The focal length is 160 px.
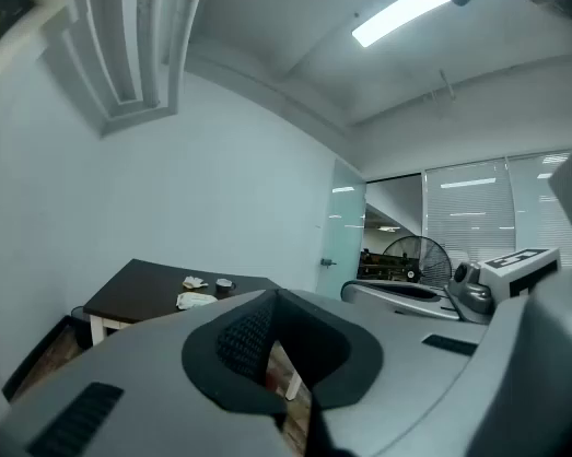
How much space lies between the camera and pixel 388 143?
2637 mm

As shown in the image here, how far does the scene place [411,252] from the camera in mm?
1981

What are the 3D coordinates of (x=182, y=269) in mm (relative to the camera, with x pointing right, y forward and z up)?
(-875, 1251, -366)

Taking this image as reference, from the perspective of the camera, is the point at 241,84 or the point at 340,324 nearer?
the point at 340,324

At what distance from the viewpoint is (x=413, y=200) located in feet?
9.130

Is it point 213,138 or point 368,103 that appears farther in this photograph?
point 368,103

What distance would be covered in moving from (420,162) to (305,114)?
2.097 m

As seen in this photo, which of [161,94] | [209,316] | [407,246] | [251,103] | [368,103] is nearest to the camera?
[209,316]

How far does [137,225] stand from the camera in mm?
1073

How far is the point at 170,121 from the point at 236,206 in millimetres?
1059

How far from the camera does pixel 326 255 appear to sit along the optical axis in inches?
94.89

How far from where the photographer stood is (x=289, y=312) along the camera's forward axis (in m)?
0.098

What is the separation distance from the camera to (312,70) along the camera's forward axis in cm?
200.8

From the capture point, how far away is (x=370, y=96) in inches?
94.05

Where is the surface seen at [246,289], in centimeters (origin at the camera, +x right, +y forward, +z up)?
(-30.6, 126.3, -48.6)

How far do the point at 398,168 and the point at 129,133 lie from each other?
3.694m

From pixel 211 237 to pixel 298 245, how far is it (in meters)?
1.070

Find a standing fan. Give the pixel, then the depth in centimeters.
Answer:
[420, 257], 184.8 centimeters
